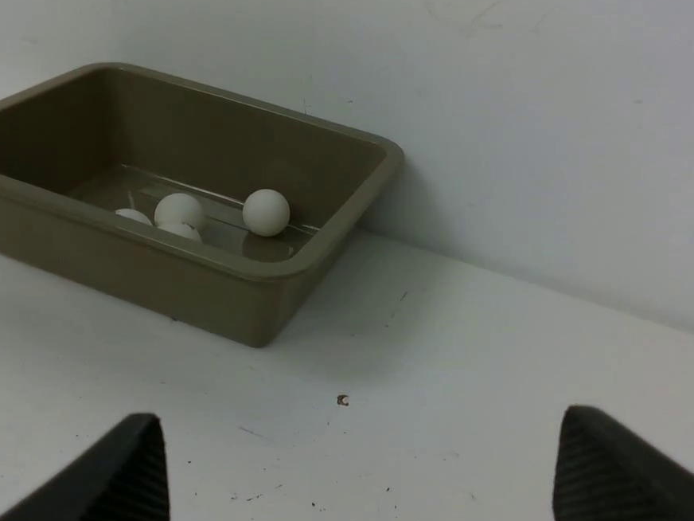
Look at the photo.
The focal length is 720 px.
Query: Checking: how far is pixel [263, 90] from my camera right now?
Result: The picture puts pixel [263, 90] at a depth of 62.1 cm.
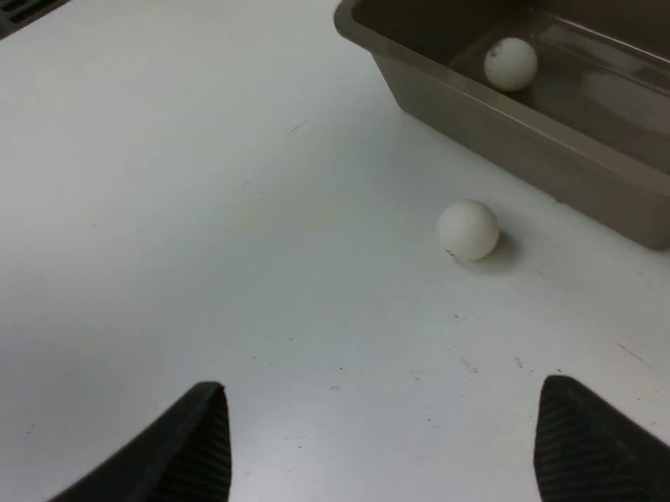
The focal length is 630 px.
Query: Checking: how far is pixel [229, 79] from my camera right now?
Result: The picture puts pixel [229, 79] at a depth of 61.7 cm.
